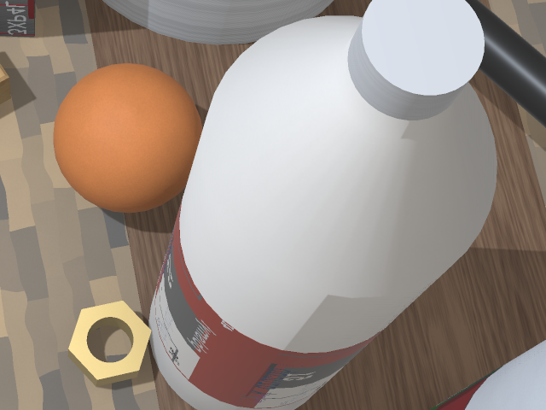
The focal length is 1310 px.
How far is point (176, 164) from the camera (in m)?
0.566
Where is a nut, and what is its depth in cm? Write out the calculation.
Pixel: (118, 319)
Edges: (95, 385), (122, 300)
Size in the image = √((122 - 95)² + (385 - 300)²) = 89 px
Actual size ≈ 3.9 cm
Distance = focal length · actual size / size in the image = 1310 · 3.9 / 89 = 57.4 cm
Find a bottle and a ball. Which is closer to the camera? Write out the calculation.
Bottle: pixel (322, 201), depth ≈ 34.9 cm
Ball: pixel (127, 137), depth ≈ 55.4 cm
Comparison: 34.9 < 55.4
Answer: bottle
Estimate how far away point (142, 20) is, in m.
0.636
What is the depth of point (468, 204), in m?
0.368
